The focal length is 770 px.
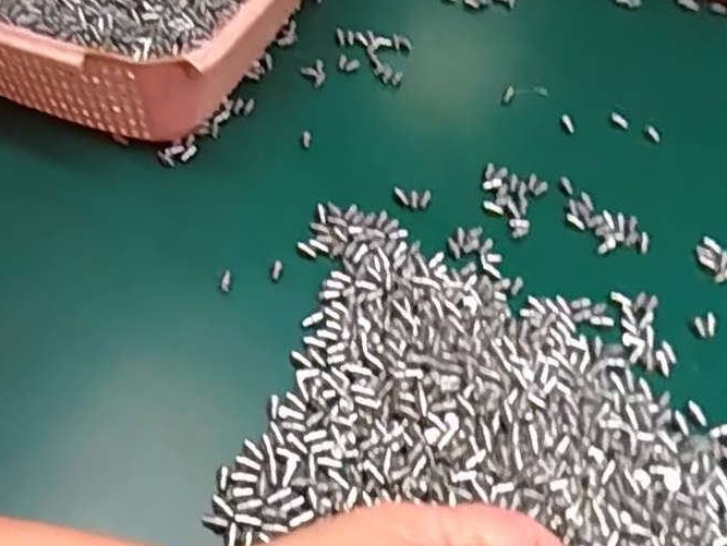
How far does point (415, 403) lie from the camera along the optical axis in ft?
1.027

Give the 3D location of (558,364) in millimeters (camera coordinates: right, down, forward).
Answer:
(83, 39, 343)

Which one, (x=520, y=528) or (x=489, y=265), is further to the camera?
(x=489, y=265)

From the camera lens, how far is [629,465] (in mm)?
317

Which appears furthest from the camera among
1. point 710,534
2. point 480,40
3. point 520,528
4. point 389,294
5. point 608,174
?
point 480,40

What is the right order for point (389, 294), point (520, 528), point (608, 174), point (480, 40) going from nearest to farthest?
point (520, 528), point (389, 294), point (608, 174), point (480, 40)

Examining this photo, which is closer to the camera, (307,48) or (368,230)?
(368,230)

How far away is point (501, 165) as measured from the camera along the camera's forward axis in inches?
16.45

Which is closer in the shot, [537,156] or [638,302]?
[638,302]

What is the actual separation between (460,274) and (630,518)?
12.5cm

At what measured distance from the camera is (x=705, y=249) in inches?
15.87

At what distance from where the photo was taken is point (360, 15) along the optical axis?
1.591 ft

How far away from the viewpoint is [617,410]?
0.336 m

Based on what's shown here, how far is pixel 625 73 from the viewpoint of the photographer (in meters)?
0.483

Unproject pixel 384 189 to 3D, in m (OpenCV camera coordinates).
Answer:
(0.010, -0.044, 0.400)

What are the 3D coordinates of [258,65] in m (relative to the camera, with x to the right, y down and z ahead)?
(-0.061, -0.121, 0.437)

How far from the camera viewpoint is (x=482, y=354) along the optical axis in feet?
1.090

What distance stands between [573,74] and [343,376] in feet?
0.854

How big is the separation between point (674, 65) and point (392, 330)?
286mm

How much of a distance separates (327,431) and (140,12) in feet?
0.856

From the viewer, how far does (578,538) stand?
28.6 centimetres

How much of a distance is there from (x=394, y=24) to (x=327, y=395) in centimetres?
26.8

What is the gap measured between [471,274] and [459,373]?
0.065 metres
